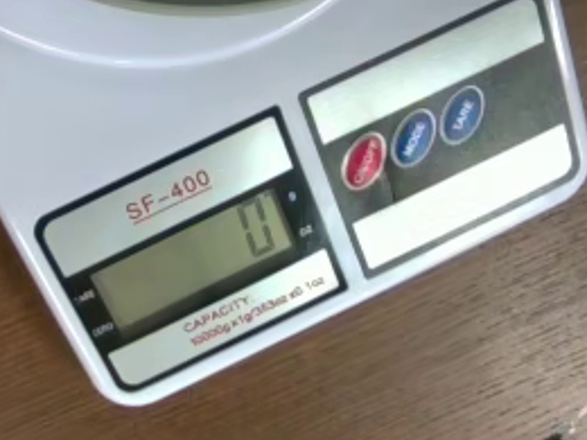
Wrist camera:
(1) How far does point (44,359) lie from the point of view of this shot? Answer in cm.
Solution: ~20.4 cm
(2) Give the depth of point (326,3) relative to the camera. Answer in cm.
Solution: ~18.1 cm
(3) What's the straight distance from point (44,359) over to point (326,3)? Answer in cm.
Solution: ~12.4 cm
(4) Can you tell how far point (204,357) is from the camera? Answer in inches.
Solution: ~7.9 in
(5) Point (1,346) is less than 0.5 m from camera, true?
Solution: yes
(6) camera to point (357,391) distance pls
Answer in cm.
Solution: ~23.2 cm
